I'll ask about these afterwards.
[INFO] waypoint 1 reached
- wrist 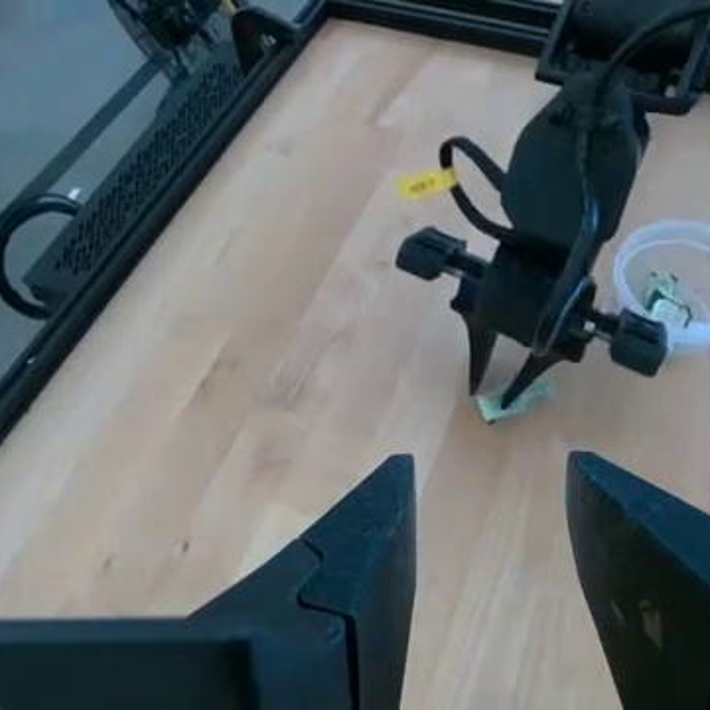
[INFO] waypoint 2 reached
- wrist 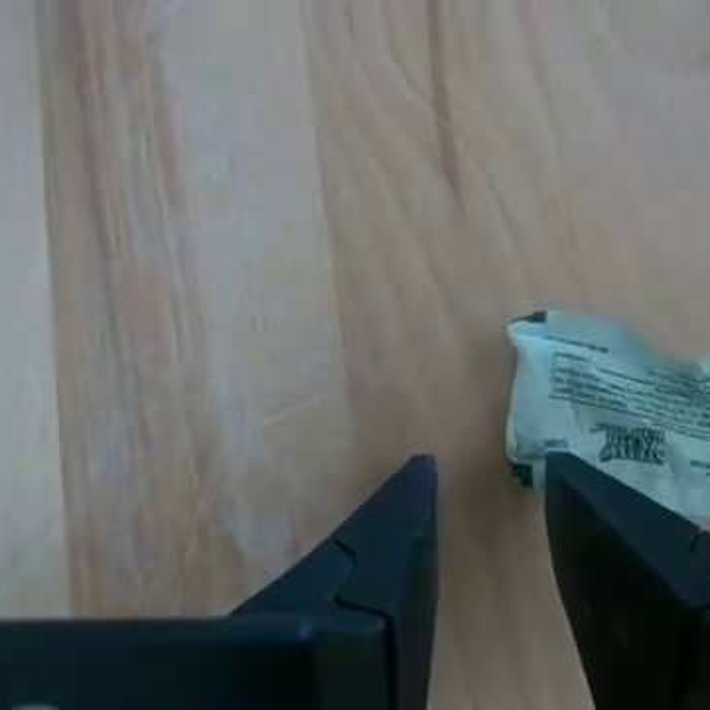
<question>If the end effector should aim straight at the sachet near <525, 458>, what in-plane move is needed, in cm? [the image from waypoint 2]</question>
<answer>0.6 centimetres to the right / 0.4 centimetres up</answer>
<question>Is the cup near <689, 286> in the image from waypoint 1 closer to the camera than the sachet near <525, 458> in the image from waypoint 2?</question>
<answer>no</answer>
